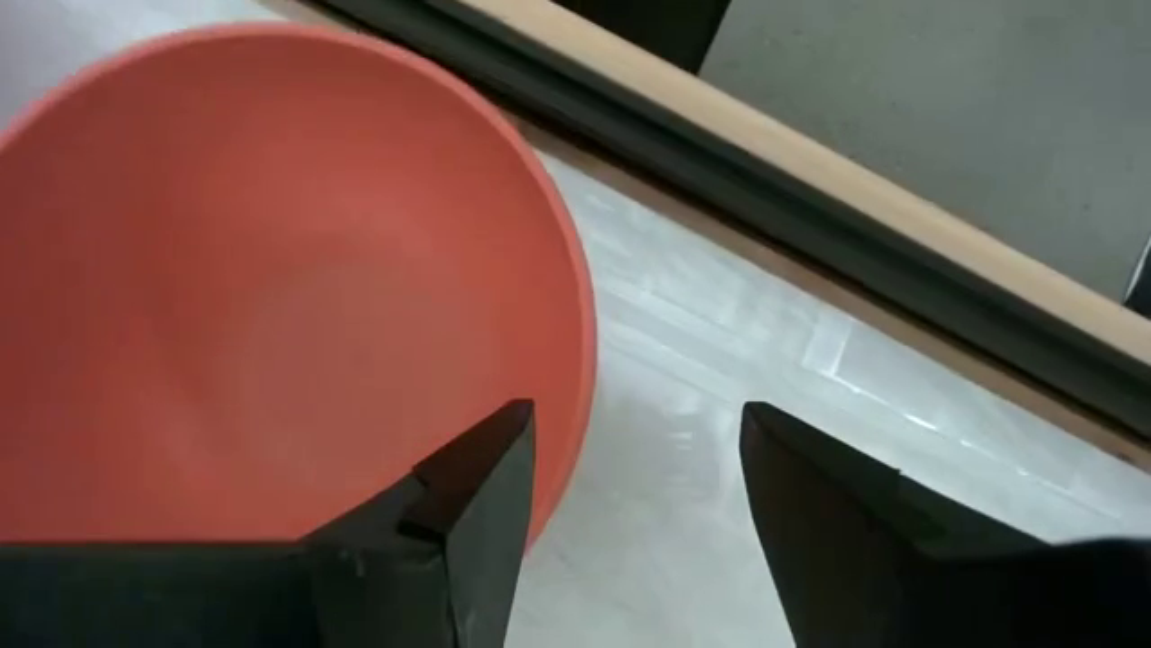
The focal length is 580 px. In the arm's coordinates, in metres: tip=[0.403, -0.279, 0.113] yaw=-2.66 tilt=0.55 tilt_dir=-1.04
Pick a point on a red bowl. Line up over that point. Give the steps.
Red bowl: at (297, 287)
Spot straight below the gripper: (618, 432)
Error right in the image ≈ -0.107 m
Error up in the image ≈ 0.047 m
Image right, in the arm's axes = (cos(yaw), sin(yaw)) = (cos(-2.66), sin(-2.66)) = (-0.886, -0.463)
Image up, in the arm's axes = (-sin(yaw), cos(yaw)) = (0.463, -0.886)
Move = error right × image right + error up × image up = -0.107 × (-0.886, -0.463) + 0.047 × (0.463, -0.886) = (0.117, 0.008) m
Target = tip + move = (0.403, -0.279) + (0.117, 0.008) = (0.520, -0.271) m
Distance to move = √(0.117² + 0.008²) = 0.117 m
Lined up to begin with (within 0.02 m)? 0.117 ≥ 0.02, so no
